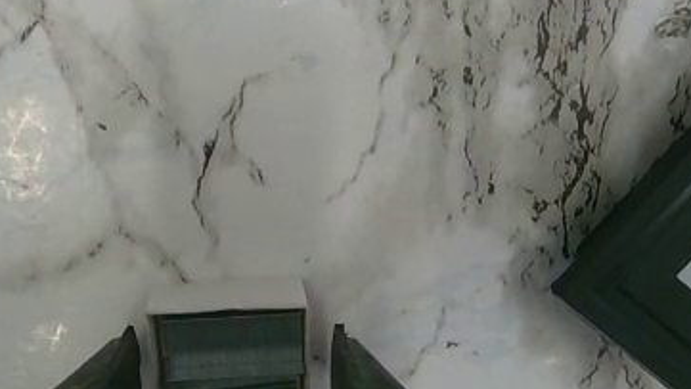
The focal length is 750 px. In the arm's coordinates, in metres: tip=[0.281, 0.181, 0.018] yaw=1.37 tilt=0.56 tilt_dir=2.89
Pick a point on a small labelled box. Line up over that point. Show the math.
Small labelled box: at (226, 338)
Going straight down, the gripper lands at: (232, 356)
Offset right in the picture ≈ -0.002 m
Offset up in the picture ≈ 0.008 m
Picture right, in the arm's axes = (cos(yaw), sin(yaw)) = (cos(1.37), sin(1.37)) = (0.199, 0.980)
Picture up, in the arm's axes = (-sin(yaw), cos(yaw)) = (-0.980, 0.199)
Move = offset right × picture right + offset up × picture up = -0.002 × (0.199, 0.980) + 0.008 × (-0.980, 0.199) = (-0.008, 0.000) m
New position = tip + move = (0.281, 0.181) + (-0.008, 0.000) = (0.273, 0.181) m
Length of the move = √((-0.008)² + 0.000²) = 0.008 m
Lined up already (within 0.02 m)? 0.008 < 0.02, so yes
